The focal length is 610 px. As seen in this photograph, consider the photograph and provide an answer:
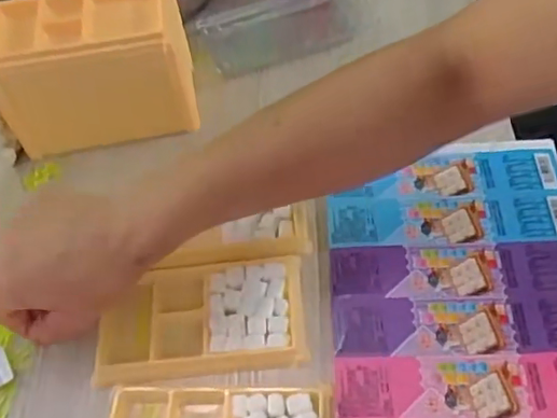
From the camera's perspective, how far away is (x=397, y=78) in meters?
0.339

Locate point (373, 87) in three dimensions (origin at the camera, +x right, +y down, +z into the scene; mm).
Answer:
(53, -68, 343)

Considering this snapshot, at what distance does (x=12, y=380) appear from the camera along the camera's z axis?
0.395 m

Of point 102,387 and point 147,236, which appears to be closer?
point 147,236

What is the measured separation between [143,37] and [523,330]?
1.064ft

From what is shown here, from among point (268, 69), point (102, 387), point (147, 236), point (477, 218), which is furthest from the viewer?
point (268, 69)

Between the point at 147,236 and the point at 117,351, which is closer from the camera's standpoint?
the point at 147,236

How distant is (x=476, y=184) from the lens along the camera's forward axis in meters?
0.449

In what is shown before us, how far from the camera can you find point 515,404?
35.5cm

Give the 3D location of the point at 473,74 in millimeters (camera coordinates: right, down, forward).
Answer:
(104, -71, 325)

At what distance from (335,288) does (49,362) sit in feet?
0.627

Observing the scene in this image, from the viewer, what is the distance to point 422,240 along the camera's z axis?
0.424 meters

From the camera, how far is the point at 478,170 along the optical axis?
457 mm

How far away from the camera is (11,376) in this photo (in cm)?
39.6

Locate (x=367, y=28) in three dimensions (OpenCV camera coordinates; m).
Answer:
(0.080, -0.161, 0.549)

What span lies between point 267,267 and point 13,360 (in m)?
0.176

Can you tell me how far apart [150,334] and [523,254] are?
10.01 inches

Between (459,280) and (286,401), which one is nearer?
(286,401)

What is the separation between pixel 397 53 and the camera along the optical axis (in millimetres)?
348

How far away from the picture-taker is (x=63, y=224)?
37.1cm

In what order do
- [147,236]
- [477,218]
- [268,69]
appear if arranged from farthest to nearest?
1. [268,69]
2. [477,218]
3. [147,236]

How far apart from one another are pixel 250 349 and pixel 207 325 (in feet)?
0.114

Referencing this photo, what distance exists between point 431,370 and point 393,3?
0.347 meters
